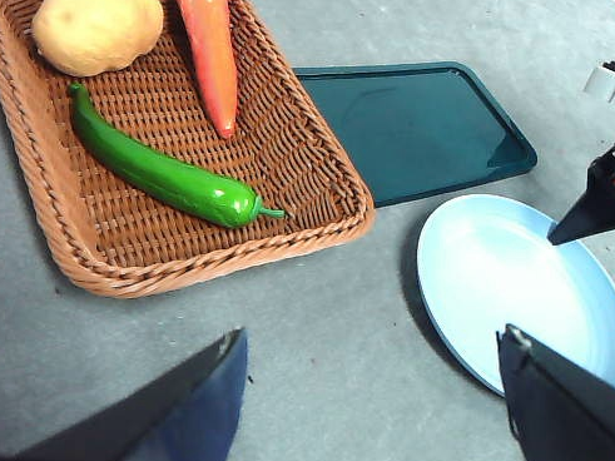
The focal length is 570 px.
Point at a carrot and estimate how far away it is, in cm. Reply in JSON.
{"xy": [209, 34], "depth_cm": 43.4}
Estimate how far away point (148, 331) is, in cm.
33.8
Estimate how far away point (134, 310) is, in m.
0.34
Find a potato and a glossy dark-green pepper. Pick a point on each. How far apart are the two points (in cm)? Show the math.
Potato: pixel (97, 24), depth ≈ 38.5 cm
Glossy dark-green pepper: pixel (164, 174), depth ≈ 36.0 cm
Offset across the image ≈ 11.7 cm
Depth offset = 38.5 - 36.0 = 2.5 cm
Distance = √(offset across the image² + depth offset²) = √(11.7² + 2.5²) = 12.0 cm
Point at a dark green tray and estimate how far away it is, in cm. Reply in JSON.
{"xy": [416, 128], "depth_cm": 56.2}
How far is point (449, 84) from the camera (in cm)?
63.1
